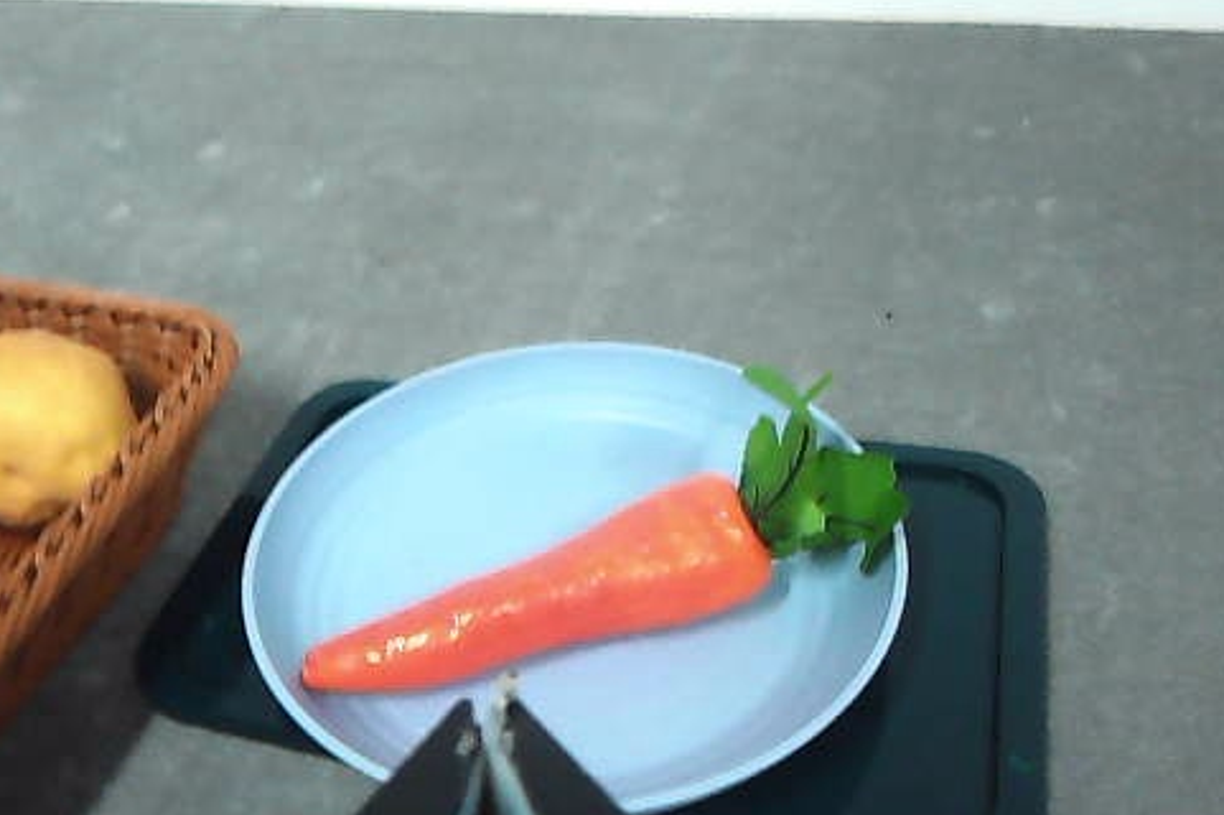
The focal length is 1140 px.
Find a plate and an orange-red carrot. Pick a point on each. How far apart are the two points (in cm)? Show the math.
Plate: pixel (492, 454), depth ≈ 40.8 cm
Orange-red carrot: pixel (673, 561), depth ≈ 32.6 cm
Gap across the image ≈ 6.1 cm
Depth gap = 40.8 - 32.6 = 8.2 cm
Distance = √(gap across the image² + depth gap²) = √(6.1² + 8.2²) = 10.2 cm
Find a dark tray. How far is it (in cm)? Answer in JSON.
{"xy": [919, 793], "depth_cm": 30.3}
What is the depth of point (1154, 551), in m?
0.359
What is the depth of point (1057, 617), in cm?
34.5
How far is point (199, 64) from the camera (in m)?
0.733
